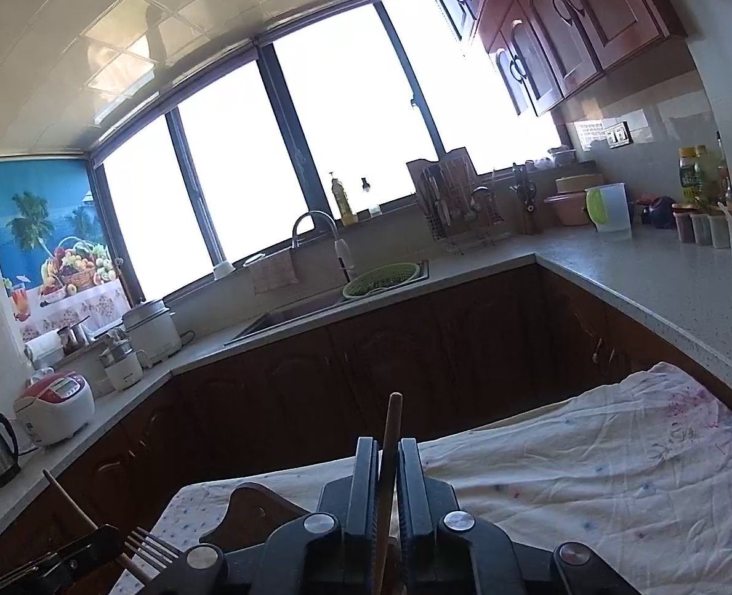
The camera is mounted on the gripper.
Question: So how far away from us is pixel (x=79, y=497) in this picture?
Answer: around 0.76 m

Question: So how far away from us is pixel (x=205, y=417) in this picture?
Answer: around 1.40 m

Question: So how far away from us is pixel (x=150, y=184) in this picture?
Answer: around 1.99 m

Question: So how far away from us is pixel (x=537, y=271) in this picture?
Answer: around 1.09 m

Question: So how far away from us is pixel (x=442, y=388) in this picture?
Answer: around 1.23 m

